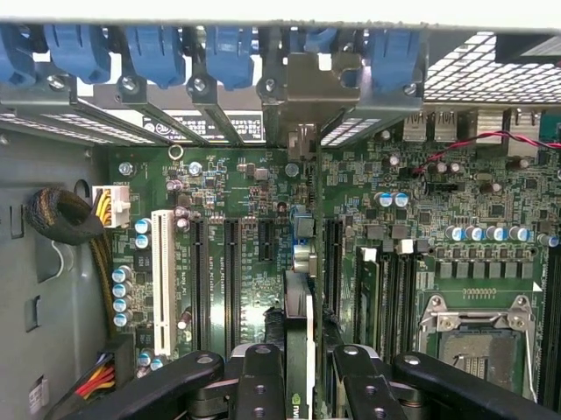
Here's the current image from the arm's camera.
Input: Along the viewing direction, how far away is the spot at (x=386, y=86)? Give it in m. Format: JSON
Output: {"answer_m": 0.095}
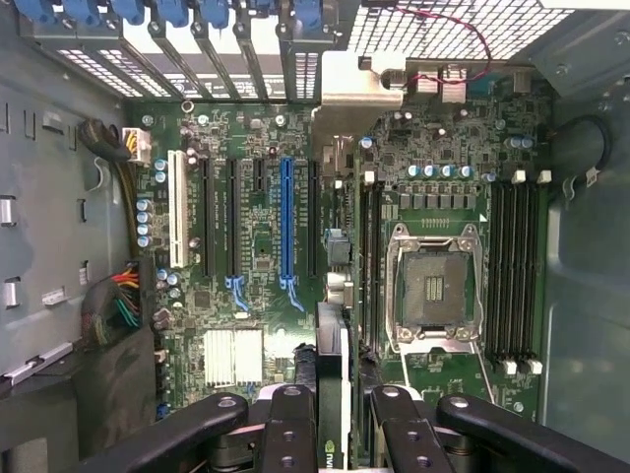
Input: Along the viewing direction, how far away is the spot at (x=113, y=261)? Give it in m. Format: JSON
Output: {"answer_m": 0.275}
